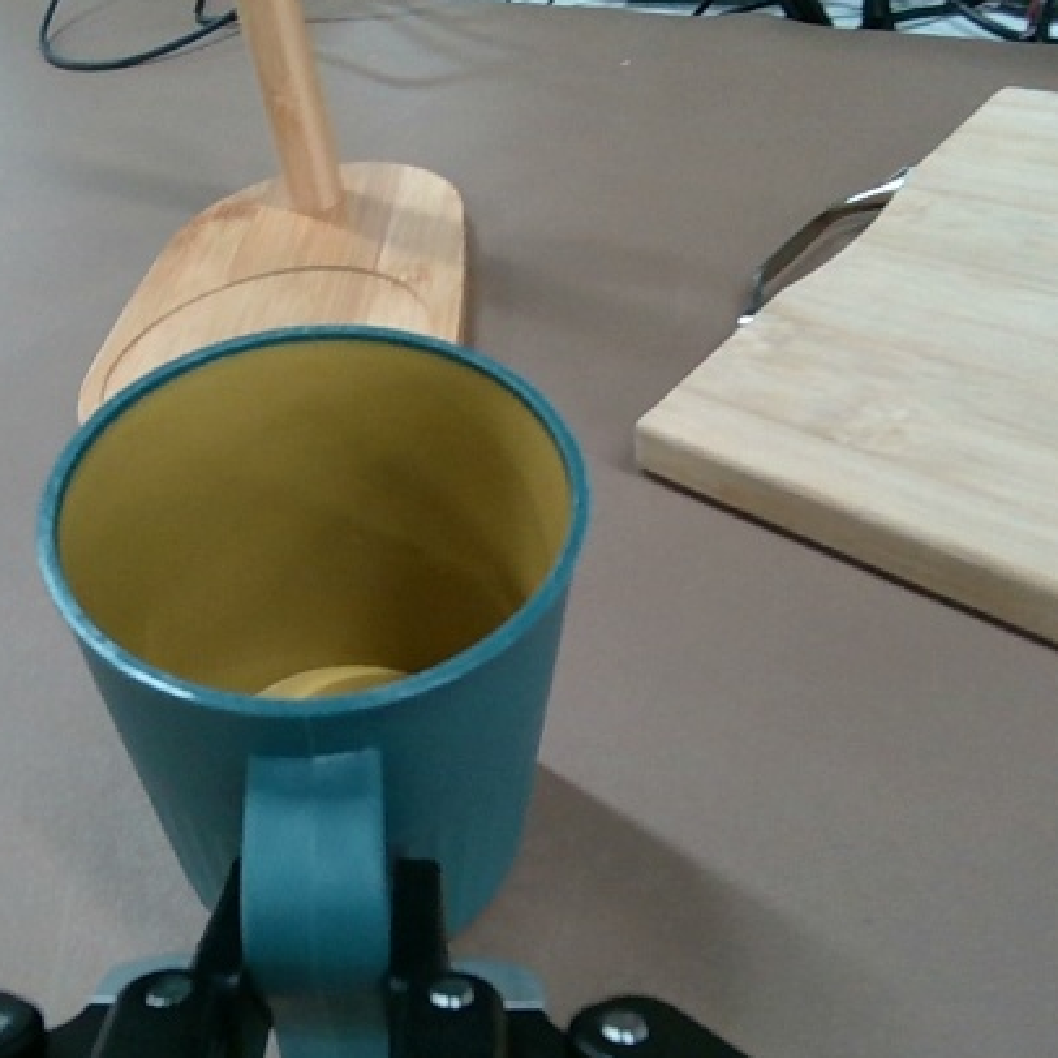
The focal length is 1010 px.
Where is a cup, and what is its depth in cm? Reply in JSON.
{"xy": [311, 538], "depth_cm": 20.2}
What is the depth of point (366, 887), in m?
0.12
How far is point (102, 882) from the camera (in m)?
0.23
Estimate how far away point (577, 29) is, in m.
0.55
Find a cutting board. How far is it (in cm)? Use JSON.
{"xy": [947, 407], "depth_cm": 26.5}
